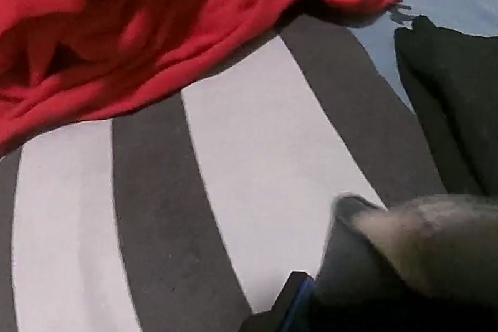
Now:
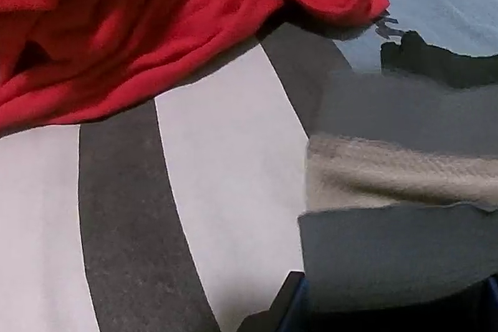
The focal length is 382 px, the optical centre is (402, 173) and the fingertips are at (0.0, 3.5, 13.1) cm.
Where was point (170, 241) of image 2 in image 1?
[199, 218]
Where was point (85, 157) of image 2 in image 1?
[119, 146]
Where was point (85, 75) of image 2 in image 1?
[114, 73]
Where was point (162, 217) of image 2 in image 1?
[191, 196]
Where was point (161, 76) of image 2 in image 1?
[186, 70]
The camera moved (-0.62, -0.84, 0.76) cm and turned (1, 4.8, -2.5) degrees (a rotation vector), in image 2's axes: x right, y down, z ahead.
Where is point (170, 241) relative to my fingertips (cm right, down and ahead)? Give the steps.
Same point in image 1: (199, 218)
Lens distortion: too large to triangulate
Depth ≈ 11.1 cm
Right of the camera ≈ -7.9 cm
Down from the camera ≈ 2.3 cm
From the fingertips = (right, down, depth) - fingertips = (-7.9, 2.3, 11.1) - (0.0, 3.5, 13.1) = (-7.9, -1.2, -2.0) cm
Is that point where the fingertips would close? no
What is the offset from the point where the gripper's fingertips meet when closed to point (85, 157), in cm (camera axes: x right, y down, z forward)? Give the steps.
Same point in image 1: (119, 146)
Lens distortion: too large to triangulate
Depth ≈ 11.7 cm
Right of the camera ≈ -13.1 cm
Down from the camera ≈ -0.7 cm
From the fingertips = (right, down, depth) - fingertips = (-13.1, -0.7, 11.7) - (0.0, 3.5, 13.1) = (-13.1, -4.2, -1.4) cm
Is that point where the fingertips would close? no
